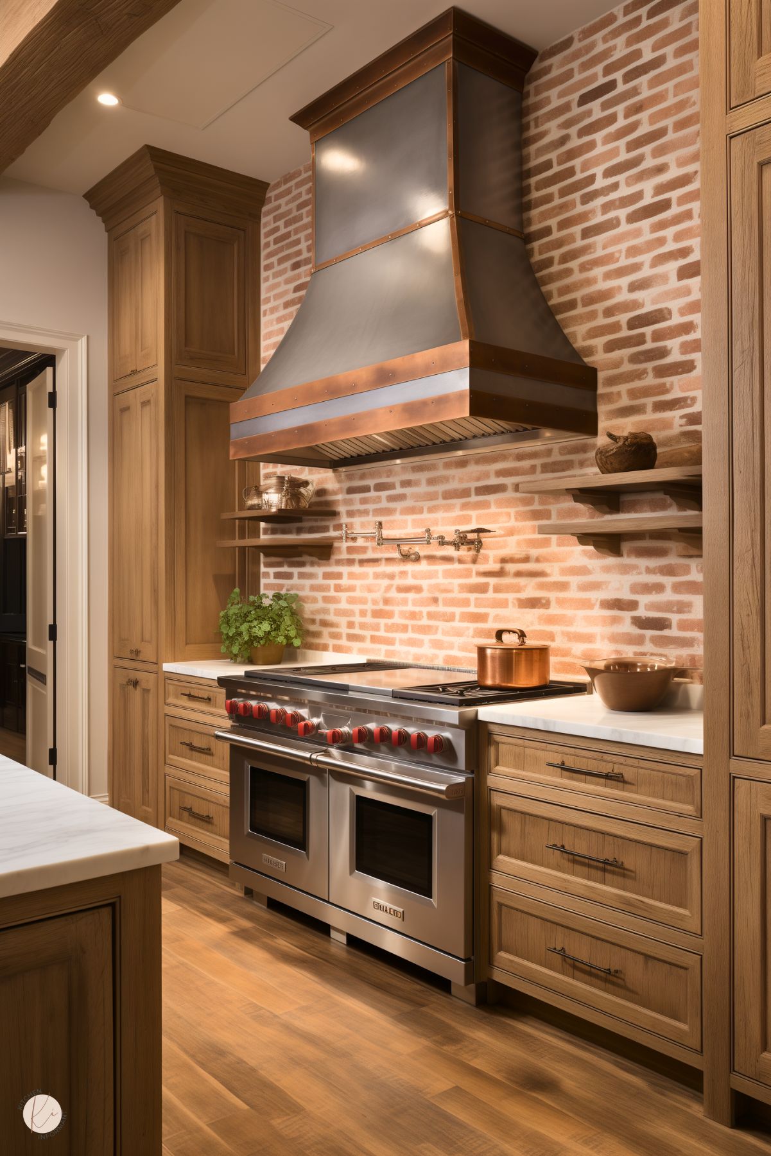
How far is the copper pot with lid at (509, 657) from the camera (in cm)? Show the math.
Opposite edges: (477, 658), (549, 658)
Actual size ≈ 23.9 cm
Apparent size = 549 - 477 = 72 px
Focal length ≈ 910 px
Depth = focal length · actual size / apparent size = 910 · 23.9 / 72 = 302.1 cm
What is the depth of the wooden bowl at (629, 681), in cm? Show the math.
Opposite edges: (585, 670), (679, 670)
Actual size ≈ 27.3 cm
Apparent size = 679 - 585 = 94 px
Depth = focal length · actual size / apparent size = 910 · 27.3 / 94 = 264.3 cm
